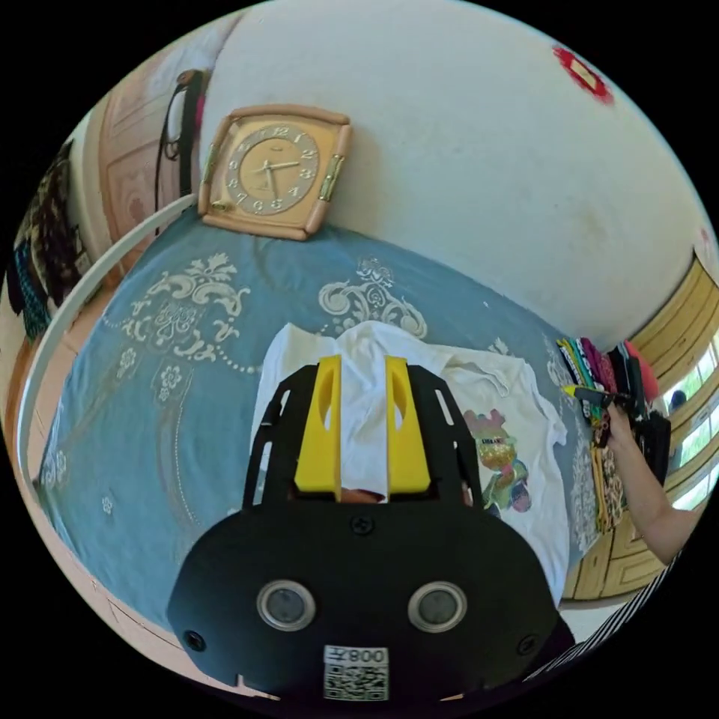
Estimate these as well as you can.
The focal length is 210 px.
Q1. Tell me the distance between the camera and the spot at pixel (347, 419).
1: 0.53m
2: 0.30m
3: 0.17m
A1. 2: 0.30m

Q2. What depth would a depth sensor at the camera report for the spot at pixel (284, 284)?
1: 0.73m
2: 1.34m
3: 2.48m
4: 0.40m
A2. 4: 0.40m

Q3. I want to know how far the spot at pixel (434, 252) is from the camera.
1: 1.34m
2: 0.63m
3: 0.14m
4: 0.29m
A3. 2: 0.63m

Q4. Now determine: the spot at pixel (371, 222) or the spot at pixel (353, 424), which is farther from the camera?
1: the spot at pixel (353, 424)
2: the spot at pixel (371, 222)
A4. 2: the spot at pixel (371, 222)

Q5. Straight-line distance, the spot at pixel (495, 488) to the spot at pixel (284, 284)?
1: 0.57m
2: 1.05m
A5. 1: 0.57m

Q6. Compute the depth of the spot at pixel (495, 488) in camera coordinates.
1: 0.49m
2: 0.30m
A6. 2: 0.30m

